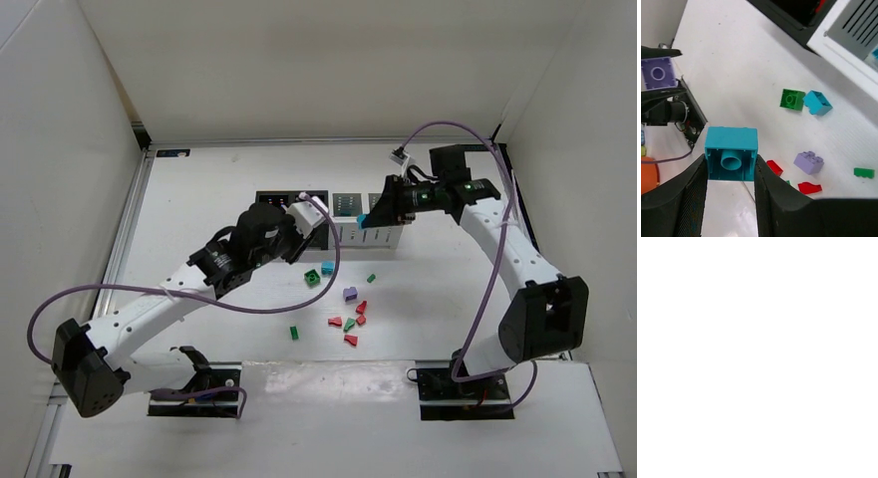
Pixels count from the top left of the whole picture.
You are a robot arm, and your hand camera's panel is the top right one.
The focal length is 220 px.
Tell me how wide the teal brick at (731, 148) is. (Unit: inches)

1.2 in

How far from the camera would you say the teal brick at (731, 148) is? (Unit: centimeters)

12.8 cm

